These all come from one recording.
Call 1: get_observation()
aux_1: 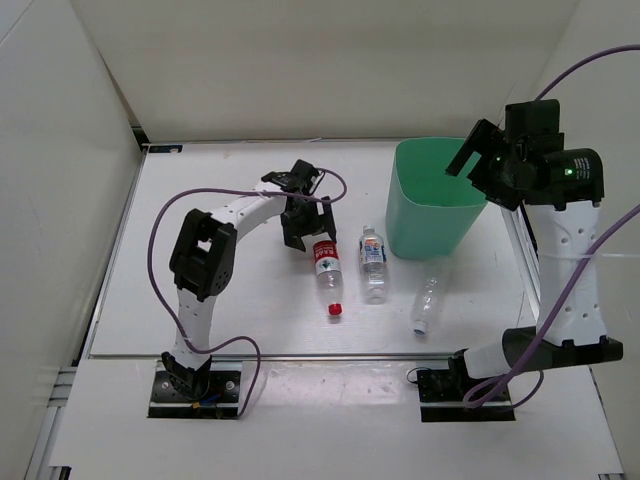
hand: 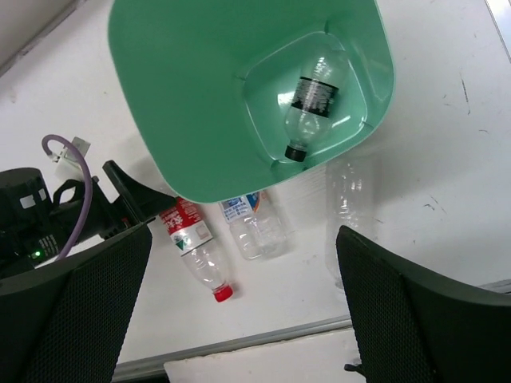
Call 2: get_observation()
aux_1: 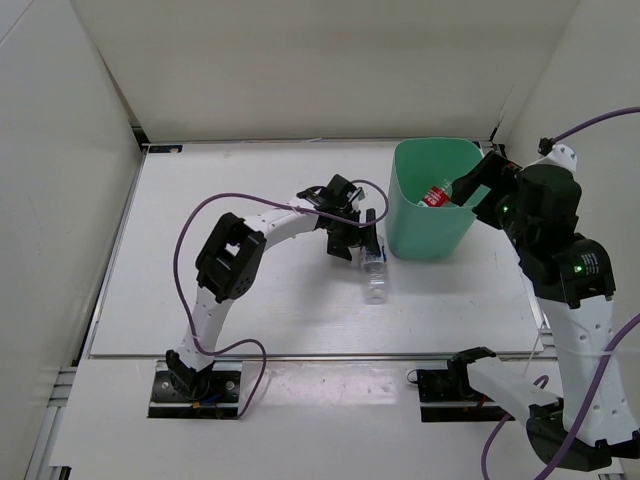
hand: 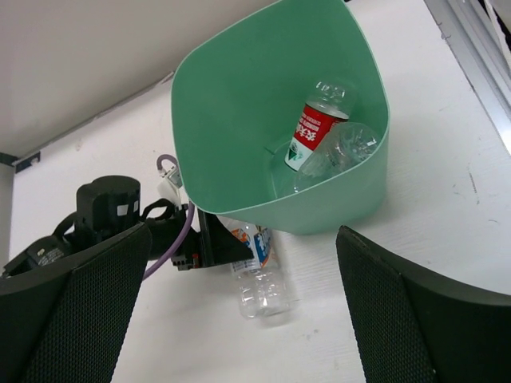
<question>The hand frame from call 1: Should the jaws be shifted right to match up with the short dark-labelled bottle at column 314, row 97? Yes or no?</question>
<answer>Yes.</answer>
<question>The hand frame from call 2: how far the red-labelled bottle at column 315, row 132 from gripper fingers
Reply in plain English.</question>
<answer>The fingertips are 30.0 cm from the red-labelled bottle at column 315, row 132.</answer>
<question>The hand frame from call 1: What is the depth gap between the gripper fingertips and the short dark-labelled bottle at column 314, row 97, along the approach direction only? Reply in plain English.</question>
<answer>About 29.4 cm.</answer>
